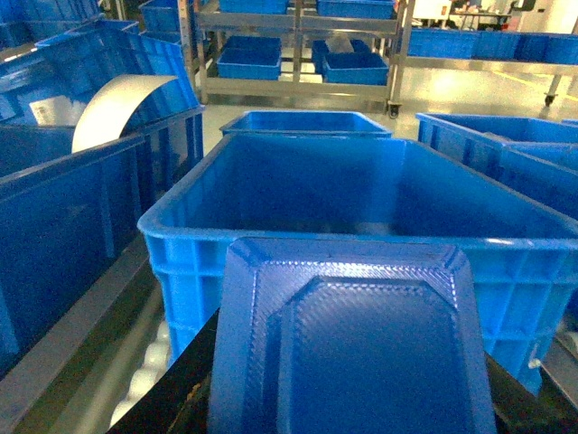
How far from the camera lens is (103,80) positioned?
0.615m

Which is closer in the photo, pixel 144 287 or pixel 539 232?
pixel 539 232

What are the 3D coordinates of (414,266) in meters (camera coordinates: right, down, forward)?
(0.021, 0.007, 0.064)

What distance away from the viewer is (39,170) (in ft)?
1.137

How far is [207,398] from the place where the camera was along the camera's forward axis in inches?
2.43

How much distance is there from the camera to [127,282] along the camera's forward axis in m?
0.444

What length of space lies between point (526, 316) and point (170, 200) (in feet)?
0.926

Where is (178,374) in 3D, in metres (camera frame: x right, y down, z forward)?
(-0.021, 0.027, 0.065)

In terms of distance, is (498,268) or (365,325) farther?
(498,268)

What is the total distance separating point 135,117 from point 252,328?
2.193 ft

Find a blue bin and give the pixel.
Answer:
(360, 244)

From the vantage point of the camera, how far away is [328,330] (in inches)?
2.40

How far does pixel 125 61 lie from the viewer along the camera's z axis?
2.089 feet

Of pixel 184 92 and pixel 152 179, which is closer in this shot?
pixel 152 179

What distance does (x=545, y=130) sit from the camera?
97.9cm

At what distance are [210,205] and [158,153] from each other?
36.9 cm

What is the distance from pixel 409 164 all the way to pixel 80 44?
0.574 metres

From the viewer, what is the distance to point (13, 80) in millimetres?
600
